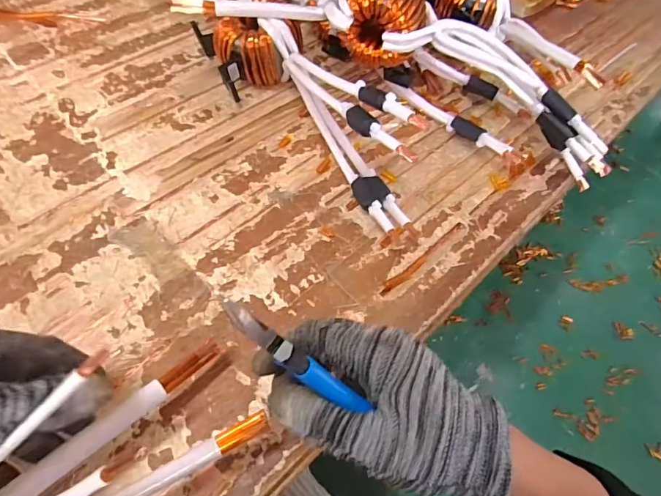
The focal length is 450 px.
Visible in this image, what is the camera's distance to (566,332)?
3.679 feet

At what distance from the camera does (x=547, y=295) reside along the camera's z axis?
1.169 meters

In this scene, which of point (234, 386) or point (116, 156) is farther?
point (116, 156)

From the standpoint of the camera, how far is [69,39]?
494 mm

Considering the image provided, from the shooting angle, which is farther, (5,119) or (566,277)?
(566,277)

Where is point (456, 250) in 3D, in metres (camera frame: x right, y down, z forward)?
(0.107, 0.001, 0.377)

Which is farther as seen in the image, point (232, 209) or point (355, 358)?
point (232, 209)

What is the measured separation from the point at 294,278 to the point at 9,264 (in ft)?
0.696

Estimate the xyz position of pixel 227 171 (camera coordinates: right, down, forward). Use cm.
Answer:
(-9.2, -7.0, 41.0)

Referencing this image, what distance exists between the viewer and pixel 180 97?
45.7 cm

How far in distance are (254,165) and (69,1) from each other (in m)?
0.337

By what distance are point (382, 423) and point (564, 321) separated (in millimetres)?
1102

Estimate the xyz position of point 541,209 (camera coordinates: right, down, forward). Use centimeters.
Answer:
(19.7, -3.6, 40.9)

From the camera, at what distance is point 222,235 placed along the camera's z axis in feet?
1.223

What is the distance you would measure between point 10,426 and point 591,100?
58.4cm

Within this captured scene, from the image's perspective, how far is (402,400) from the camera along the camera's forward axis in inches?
8.30

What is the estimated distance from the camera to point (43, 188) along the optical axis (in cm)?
39.0

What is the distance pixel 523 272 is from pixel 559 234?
188 millimetres

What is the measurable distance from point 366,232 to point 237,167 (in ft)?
0.438

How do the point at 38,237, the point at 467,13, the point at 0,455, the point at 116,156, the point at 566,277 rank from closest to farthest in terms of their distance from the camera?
1. the point at 0,455
2. the point at 38,237
3. the point at 116,156
4. the point at 467,13
5. the point at 566,277

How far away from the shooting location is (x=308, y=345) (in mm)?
238

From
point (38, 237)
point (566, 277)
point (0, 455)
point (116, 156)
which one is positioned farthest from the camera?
point (566, 277)

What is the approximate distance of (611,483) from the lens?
0.244 m
